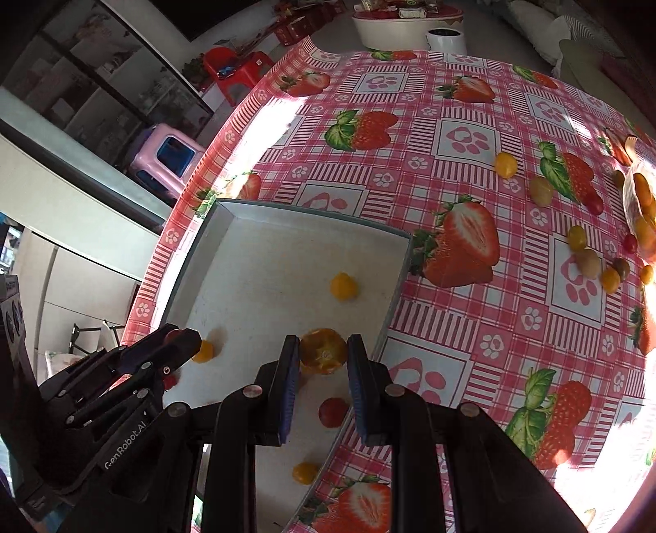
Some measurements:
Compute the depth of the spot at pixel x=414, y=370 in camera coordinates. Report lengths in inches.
6.5 in.
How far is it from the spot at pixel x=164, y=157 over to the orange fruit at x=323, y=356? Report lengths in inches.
Close to 59.7 in.
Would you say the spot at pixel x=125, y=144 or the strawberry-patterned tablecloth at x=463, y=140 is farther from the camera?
Probably the spot at pixel x=125, y=144.
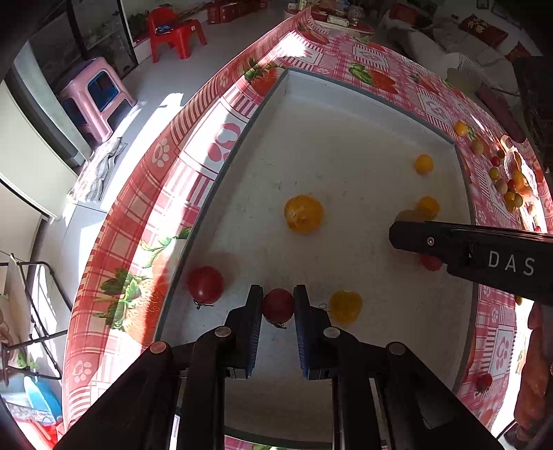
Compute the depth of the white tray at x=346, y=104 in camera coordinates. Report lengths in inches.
7.4 in.
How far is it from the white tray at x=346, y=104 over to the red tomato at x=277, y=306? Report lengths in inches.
Close to 8.1 in.
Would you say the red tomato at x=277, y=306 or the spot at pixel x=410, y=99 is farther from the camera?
Probably the spot at pixel x=410, y=99.
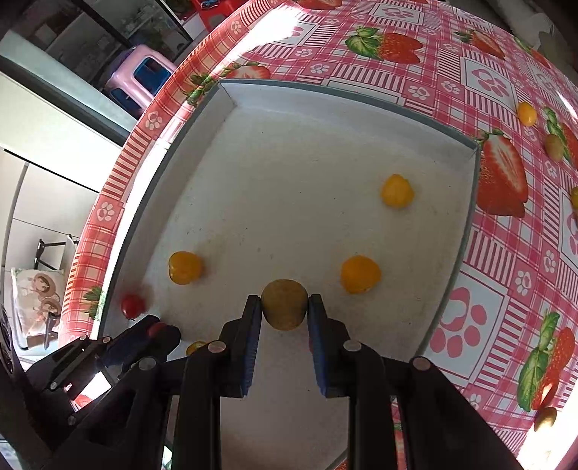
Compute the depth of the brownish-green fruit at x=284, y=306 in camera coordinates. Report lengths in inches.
4.5 in.
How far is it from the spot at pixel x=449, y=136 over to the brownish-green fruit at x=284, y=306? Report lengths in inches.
Close to 5.5 in.
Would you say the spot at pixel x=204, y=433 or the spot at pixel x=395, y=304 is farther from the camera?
Probably the spot at pixel x=395, y=304.
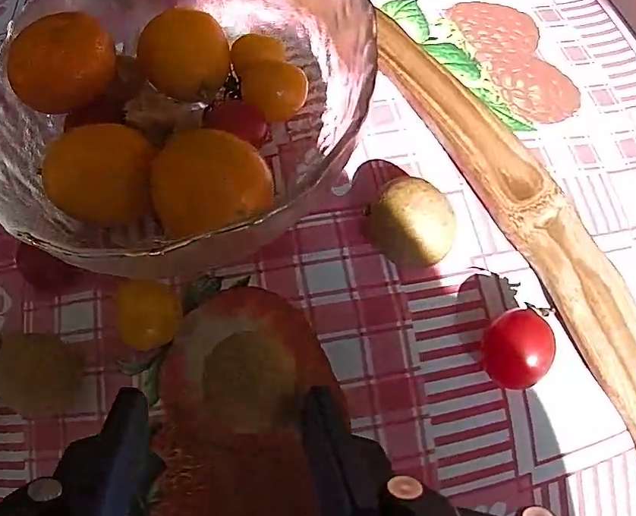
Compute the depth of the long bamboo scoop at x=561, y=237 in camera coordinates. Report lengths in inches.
5.4 in.
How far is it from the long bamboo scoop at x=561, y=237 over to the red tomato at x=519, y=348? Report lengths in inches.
Close to 1.8 in.
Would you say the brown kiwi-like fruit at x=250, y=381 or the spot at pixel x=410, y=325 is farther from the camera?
Probably the spot at pixel x=410, y=325.
